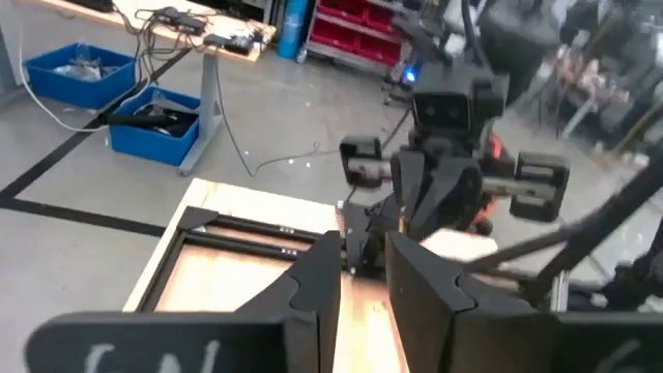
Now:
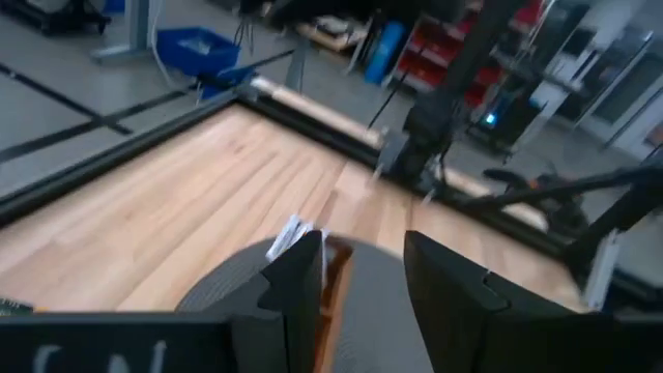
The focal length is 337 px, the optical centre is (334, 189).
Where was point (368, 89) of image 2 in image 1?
[285, 69]
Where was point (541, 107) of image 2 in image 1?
[453, 58]
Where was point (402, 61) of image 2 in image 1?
[313, 32]
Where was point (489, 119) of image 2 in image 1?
[409, 77]
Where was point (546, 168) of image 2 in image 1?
hidden
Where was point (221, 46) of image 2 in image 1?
[112, 63]
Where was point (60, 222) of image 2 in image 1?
out of view
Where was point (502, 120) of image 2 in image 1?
[422, 76]
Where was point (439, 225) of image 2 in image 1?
hidden
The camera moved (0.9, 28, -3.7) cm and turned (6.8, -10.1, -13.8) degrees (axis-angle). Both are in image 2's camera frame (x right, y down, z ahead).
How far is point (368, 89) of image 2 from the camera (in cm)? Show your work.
In image 1: (285, 69)
Lens distortion: small
Without the rotation = (285, 69) rotated by (-6.8, 10.1, 13.8) degrees = (369, 112)
Shift in y = 112 - 89 = 23 px
Pixels from centre = 112 - 189 = -77 px
Depth = (focal length * move down - pixels from centre * move ahead) / shift = (337 * 28 - (-77) * (-3.7)) / 23 = (9436 - 284.9) / 23 = 9151.1 / 23 = 397.9 cm
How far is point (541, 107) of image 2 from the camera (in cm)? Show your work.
In image 1: (453, 58)
Lens distortion: small
Without the rotation = (453, 58) rotated by (-6.8, 10.1, 13.8) degrees = (545, 133)
Shift in y = 133 - 107 = 26 px
Pixels from centre = 133 - 189 = -56 px
Depth = (focal length * move down - pixels from centre * move ahead) / shift = (337 * 28 - (-56) * (-3.7)) / 26 = (9436 - 207.2) / 26 = 9228.8 / 26 = 355.0 cm
